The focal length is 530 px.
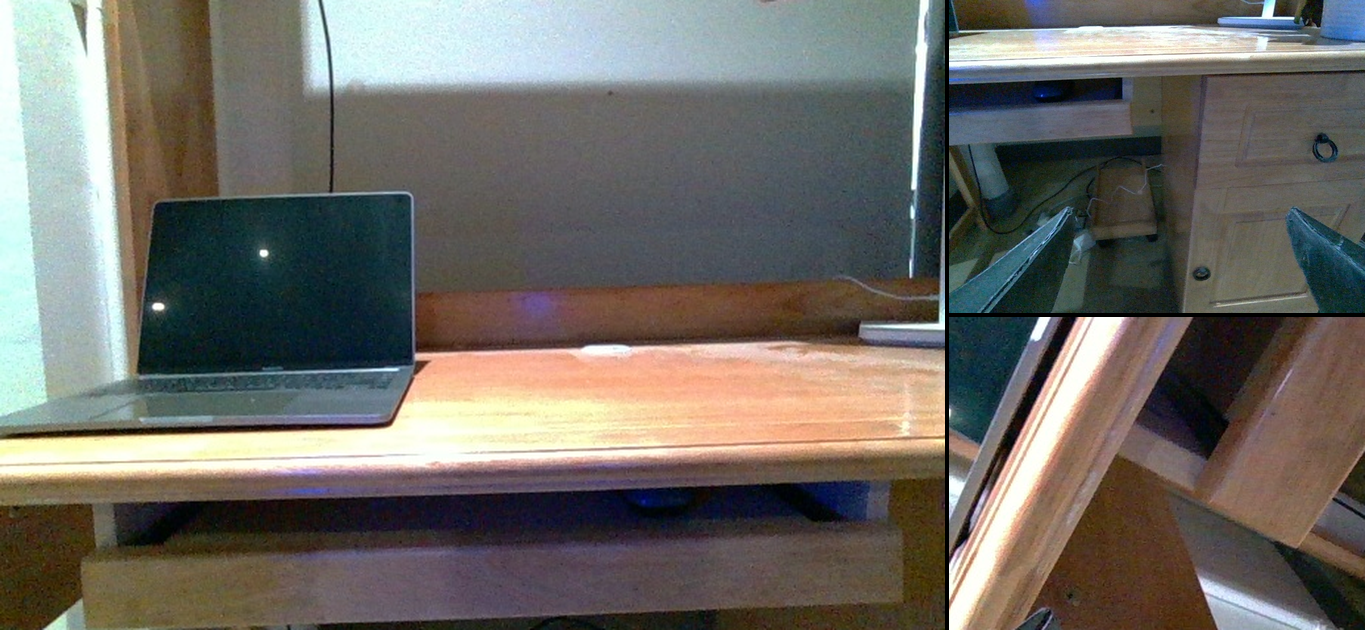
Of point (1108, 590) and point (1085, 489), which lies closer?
point (1085, 489)

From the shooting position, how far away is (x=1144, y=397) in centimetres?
17.2

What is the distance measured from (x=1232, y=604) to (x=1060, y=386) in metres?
0.62

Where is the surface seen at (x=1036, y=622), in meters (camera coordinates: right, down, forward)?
(-0.021, 0.026, 0.092)

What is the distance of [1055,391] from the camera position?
0.567ft

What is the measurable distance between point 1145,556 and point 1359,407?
0.721 feet

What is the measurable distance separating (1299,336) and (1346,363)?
19 mm

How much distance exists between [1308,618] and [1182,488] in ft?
2.07

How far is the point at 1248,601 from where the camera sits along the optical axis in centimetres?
73.8

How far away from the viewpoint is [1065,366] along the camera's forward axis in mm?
172

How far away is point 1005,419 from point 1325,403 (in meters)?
0.13

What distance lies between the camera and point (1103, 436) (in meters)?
0.17

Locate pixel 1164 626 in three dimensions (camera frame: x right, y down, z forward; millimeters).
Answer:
(4, 88, 299)

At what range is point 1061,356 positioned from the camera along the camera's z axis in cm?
19.8

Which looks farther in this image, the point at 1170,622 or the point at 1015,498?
the point at 1170,622

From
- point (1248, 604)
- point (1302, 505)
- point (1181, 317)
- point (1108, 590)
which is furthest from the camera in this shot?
point (1248, 604)

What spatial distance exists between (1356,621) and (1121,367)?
0.84m

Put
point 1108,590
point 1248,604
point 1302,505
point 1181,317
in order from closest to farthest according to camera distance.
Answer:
point 1181,317, point 1302,505, point 1108,590, point 1248,604

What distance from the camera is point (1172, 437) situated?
20.1 centimetres

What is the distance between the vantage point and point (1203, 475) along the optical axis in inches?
7.79

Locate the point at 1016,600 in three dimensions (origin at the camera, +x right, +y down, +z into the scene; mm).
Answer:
(-48, 44, 184)

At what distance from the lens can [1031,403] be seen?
232 mm
